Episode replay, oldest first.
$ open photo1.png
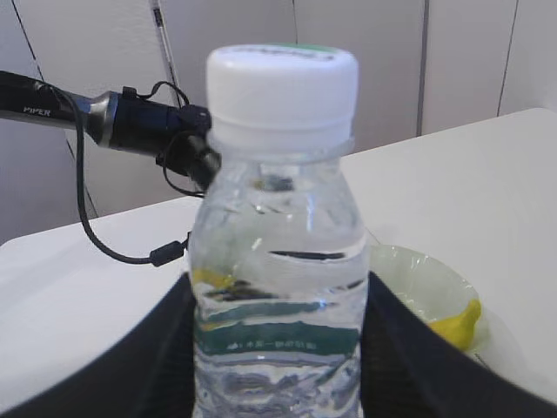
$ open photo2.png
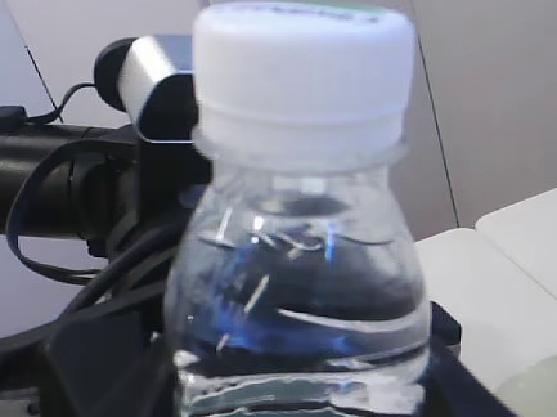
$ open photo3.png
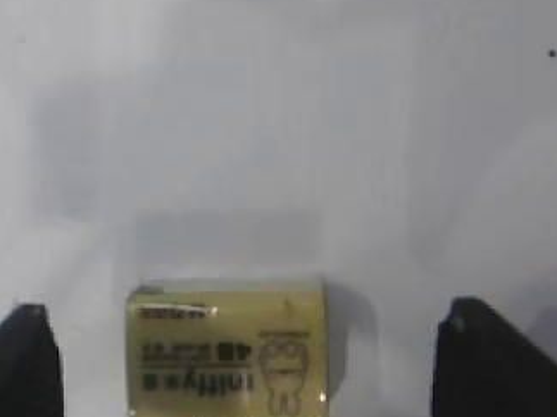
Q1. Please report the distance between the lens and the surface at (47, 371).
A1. 108 millimetres.

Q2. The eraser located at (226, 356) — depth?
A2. 135 millimetres.

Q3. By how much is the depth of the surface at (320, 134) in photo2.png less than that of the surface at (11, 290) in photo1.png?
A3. 603 millimetres.

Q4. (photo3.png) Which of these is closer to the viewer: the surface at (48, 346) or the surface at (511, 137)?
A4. The surface at (48, 346).

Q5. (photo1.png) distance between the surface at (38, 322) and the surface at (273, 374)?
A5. 650 millimetres.

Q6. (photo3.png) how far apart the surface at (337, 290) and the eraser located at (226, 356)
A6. 22 millimetres.

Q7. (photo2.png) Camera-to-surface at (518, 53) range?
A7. 1342 millimetres.

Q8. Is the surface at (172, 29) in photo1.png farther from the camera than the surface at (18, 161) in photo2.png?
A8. Yes.

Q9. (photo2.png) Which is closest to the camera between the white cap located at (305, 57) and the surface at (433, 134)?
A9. The white cap located at (305, 57).

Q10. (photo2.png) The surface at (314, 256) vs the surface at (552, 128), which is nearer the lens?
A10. The surface at (314, 256).

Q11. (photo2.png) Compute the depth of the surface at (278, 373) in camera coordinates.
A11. 84 millimetres.

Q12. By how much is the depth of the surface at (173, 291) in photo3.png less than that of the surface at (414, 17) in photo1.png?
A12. 1226 millimetres.

